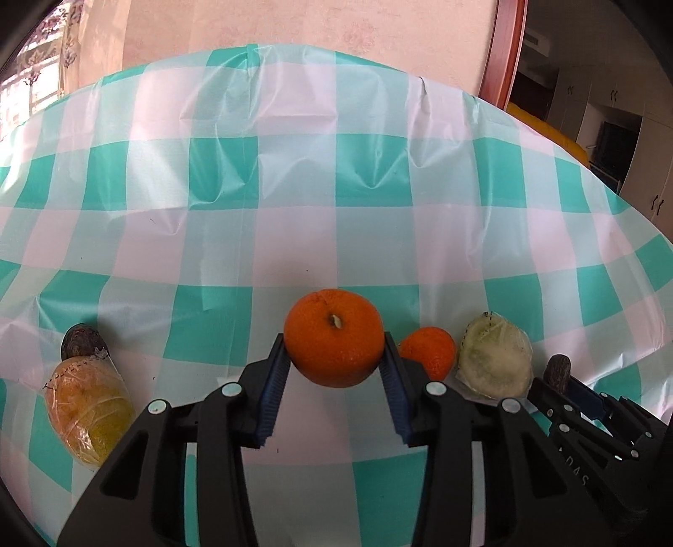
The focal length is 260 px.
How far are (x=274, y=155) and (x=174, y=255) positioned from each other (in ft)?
0.337

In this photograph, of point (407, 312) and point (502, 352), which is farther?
point (407, 312)

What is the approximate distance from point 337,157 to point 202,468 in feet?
0.620

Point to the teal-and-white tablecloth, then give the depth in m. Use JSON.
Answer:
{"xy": [294, 210], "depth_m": 0.179}

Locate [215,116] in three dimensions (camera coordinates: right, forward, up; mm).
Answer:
(-86, 144, 113)

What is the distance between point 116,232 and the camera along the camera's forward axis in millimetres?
147

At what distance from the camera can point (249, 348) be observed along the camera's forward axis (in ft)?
0.486

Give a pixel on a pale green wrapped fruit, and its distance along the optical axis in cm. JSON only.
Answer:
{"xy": [494, 361], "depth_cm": 12.7}

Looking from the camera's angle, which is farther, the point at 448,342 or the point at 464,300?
the point at 464,300

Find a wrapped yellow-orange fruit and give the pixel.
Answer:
(86, 410)

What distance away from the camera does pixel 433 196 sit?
17.7 centimetres

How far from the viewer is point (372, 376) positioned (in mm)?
147

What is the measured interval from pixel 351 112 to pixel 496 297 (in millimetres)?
176

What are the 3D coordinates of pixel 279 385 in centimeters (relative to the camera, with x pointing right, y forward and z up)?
(-2.1, 9.1, -4.2)

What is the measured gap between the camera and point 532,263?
0.562 ft

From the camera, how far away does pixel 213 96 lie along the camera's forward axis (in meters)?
0.136

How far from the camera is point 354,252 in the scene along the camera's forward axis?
0.178 metres

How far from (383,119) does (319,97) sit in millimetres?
50

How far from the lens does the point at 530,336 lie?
160mm

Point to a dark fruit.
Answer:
(82, 342)
